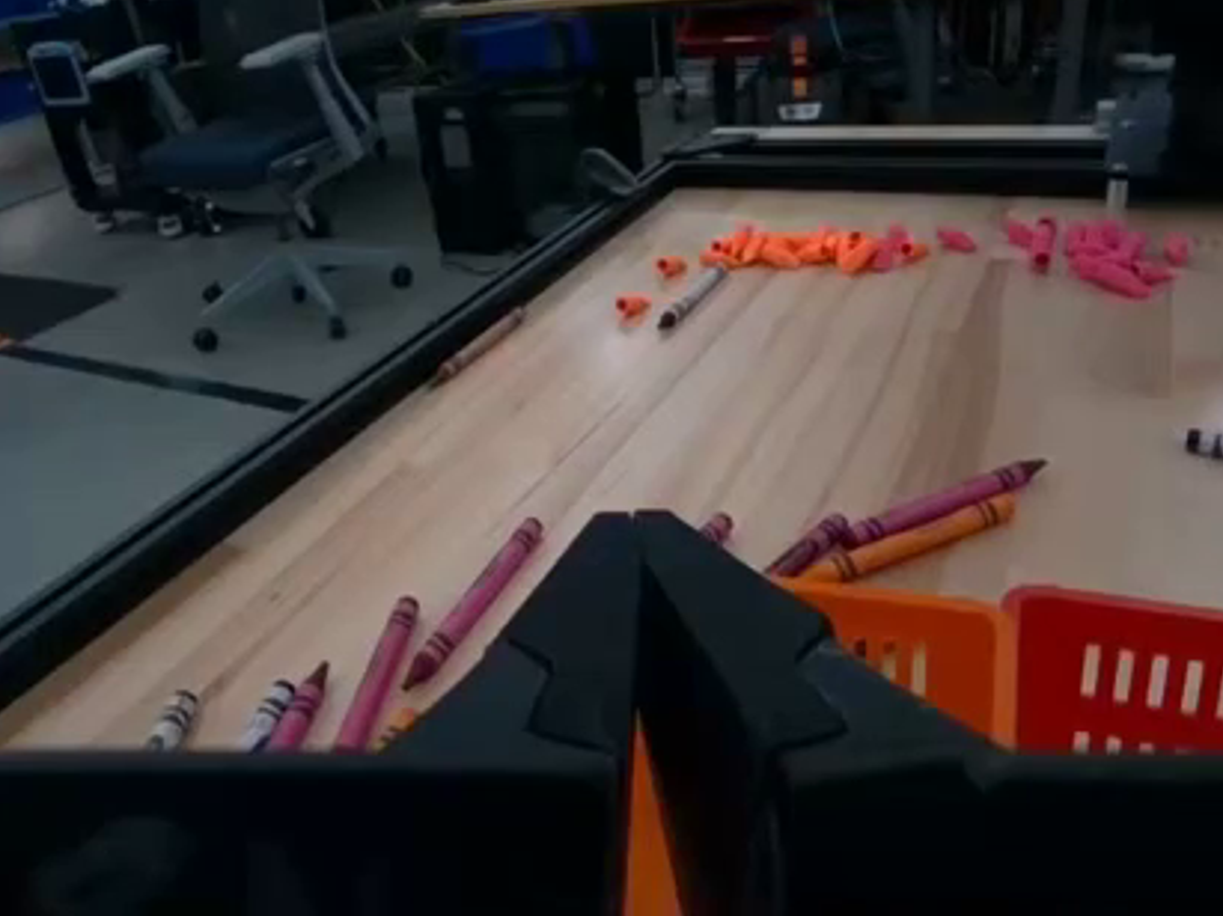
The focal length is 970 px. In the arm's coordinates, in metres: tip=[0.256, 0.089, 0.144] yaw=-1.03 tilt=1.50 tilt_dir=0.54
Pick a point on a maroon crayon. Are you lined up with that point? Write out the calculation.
Maroon crayon: pixel (528, 536)
Where the gripper would land if lowered straight down: below the image
Gap right in the image ≈ -0.039 m
Gap up in the image ≈ 0.228 m
Image right, in the arm's axes = (cos(yaw), sin(yaw)) = (cos(-1.03), sin(-1.03)) = (0.515, -0.857)
Image up, in the arm's axes = (-sin(yaw), cos(yaw)) = (0.857, 0.515)
Move = gap right × image right + gap up × image up = -0.039 × (0.515, -0.857) + 0.228 × (0.857, 0.515) = (0.175, 0.151) m
Target = tip + move = (0.256, 0.089) + (0.175, 0.151) = (0.431, 0.240) m
Distance to move = √(0.175² + 0.151²) = 0.231 m
Lined up (within 0.02 m)? 0.231 ≥ 0.02, so no
